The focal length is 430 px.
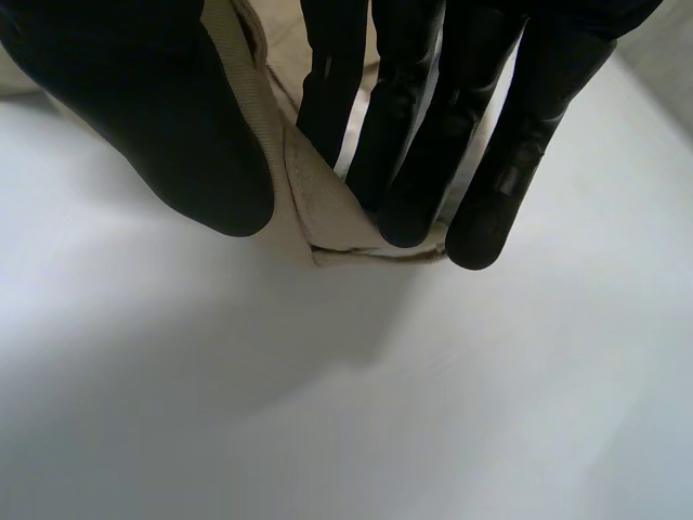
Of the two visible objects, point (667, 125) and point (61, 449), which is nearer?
point (61, 449)

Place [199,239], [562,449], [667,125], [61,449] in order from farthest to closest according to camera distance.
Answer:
[667,125] → [562,449] → [199,239] → [61,449]

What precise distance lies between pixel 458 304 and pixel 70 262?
0.162m

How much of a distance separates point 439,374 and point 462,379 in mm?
13

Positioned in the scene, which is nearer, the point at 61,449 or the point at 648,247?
the point at 61,449

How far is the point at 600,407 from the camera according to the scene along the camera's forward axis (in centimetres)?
21.8

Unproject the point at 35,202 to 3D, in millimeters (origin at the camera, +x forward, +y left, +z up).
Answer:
(144, 105, 19)

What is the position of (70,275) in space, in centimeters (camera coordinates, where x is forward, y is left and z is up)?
(13.8, 8.9, -0.6)

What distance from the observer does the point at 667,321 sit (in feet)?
0.955

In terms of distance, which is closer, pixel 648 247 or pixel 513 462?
pixel 513 462

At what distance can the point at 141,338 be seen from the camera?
0.138 meters

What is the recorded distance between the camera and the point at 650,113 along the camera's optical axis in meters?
0.519

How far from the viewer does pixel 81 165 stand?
158 millimetres

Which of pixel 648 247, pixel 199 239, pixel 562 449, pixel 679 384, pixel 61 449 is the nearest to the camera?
pixel 61 449

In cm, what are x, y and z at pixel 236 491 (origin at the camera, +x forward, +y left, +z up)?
(13.1, 3.3, -7.2)

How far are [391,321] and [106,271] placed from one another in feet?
0.365

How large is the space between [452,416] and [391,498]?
4.3 centimetres

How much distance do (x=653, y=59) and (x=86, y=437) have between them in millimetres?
718

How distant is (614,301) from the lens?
272mm

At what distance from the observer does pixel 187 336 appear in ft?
0.476

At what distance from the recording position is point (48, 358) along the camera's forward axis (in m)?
0.125

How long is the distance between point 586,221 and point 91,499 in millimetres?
323

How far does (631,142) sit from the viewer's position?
1.421 feet
